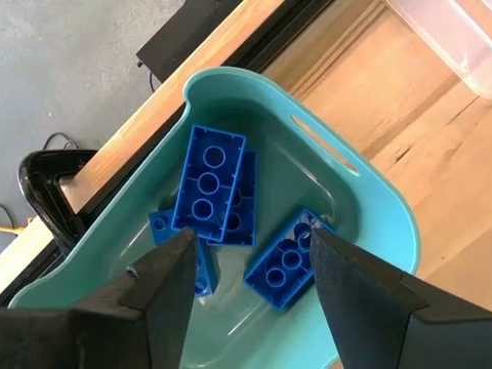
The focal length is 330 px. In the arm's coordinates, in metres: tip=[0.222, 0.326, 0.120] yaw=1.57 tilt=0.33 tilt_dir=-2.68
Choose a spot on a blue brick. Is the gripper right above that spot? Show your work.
Blue brick: at (240, 230)
Going straight down, the gripper lands at: (272, 204)
Offset right in the picture ≈ -0.020 m
Offset up in the picture ≈ -0.015 m
Picture right, in the arm's axes = (cos(yaw), sin(yaw)) = (cos(1.57), sin(1.57)) = (0.001, 1.000)
Picture up, in the arm's axes = (-sin(yaw), cos(yaw)) = (-1.000, 0.001)
Move = offset right * picture right + offset up * picture up = -0.020 * (0.001, 1.000) + (-0.015) * (-1.000, 0.001) = (0.015, -0.020) m
Goal = tip + move = (0.222, 0.326) + (0.015, -0.020) = (0.237, 0.306) m
Length of the move = sqrt(0.015^2 + (-0.020)^2) = 0.025 m
Lined up (within 0.02 m)? 0.025 >= 0.02, so no
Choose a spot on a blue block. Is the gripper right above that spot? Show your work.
Blue block: at (214, 152)
Going straight down, the gripper lands at: (272, 204)
Offset right in the picture ≈ -0.032 m
Offset up in the picture ≈ 0.035 m
Picture right, in the arm's axes = (cos(yaw), sin(yaw)) = (cos(1.57), sin(1.57)) = (0.001, 1.000)
Picture up, in the arm's axes = (-sin(yaw), cos(yaw)) = (-1.000, 0.001)
Move = offset right * picture right + offset up * picture up = -0.032 * (0.001, 1.000) + 0.035 * (-1.000, 0.001) = (-0.035, -0.032) m
Goal = tip + move = (0.222, 0.326) + (-0.035, -0.032) = (0.187, 0.294) m
Length of the move = sqrt((-0.035)^2 + (-0.032)^2) = 0.047 m
Lined up (within 0.02 m)? 0.047 >= 0.02, so no
